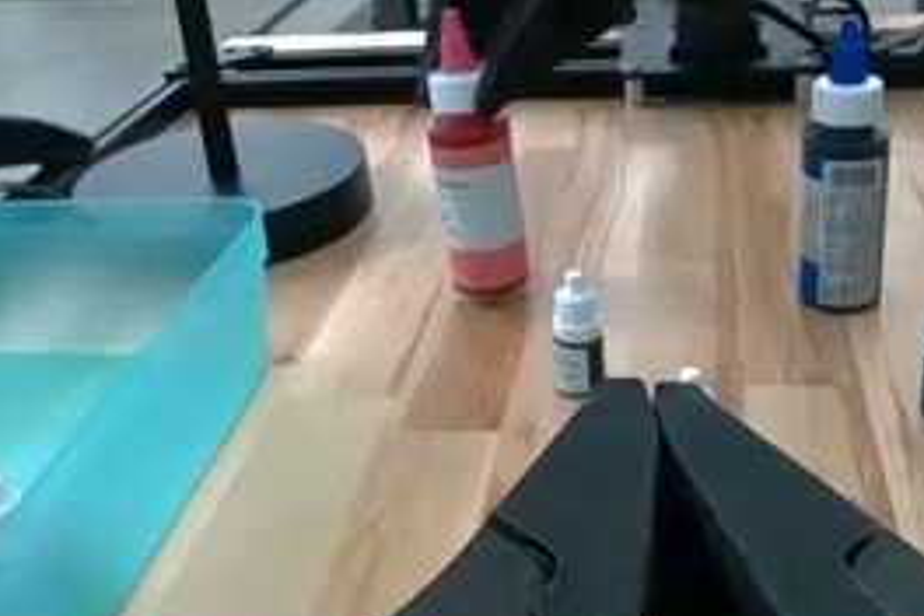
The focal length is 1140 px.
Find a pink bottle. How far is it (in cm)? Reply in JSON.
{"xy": [470, 141], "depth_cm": 47.3}
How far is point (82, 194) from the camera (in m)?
0.593
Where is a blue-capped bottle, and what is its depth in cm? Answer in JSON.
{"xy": [845, 141], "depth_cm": 44.3}
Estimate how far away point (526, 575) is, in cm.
6.7
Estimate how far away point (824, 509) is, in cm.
7.7
